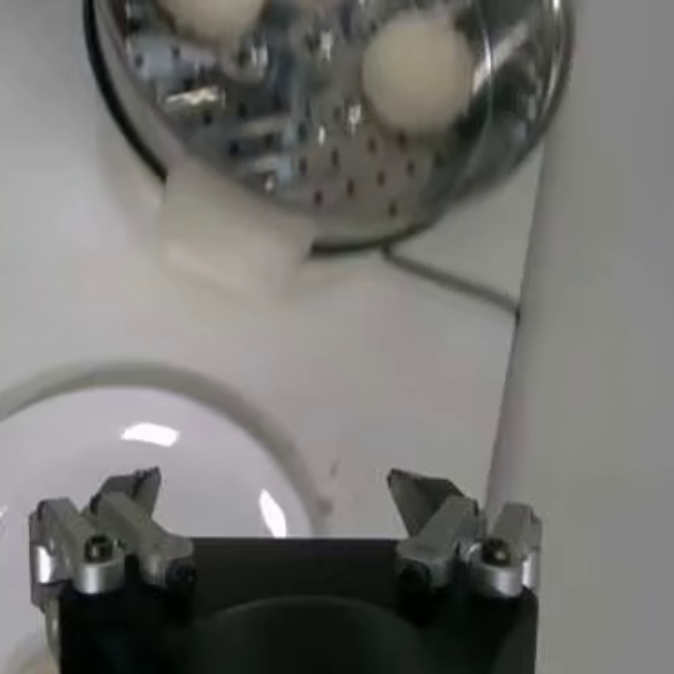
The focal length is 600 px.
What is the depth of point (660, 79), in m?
0.491
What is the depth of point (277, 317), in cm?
52.5
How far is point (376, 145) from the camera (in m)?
0.406
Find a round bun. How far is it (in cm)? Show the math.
Position in the image: (418, 57)
Edges: (363, 72), (473, 72)
Apparent size = 473 - 363 = 110 px
Physical size ≈ 6.9 cm
Depth = focal length × physical size / apparent size = 600 × 6.9 / 110 = 37.6 cm
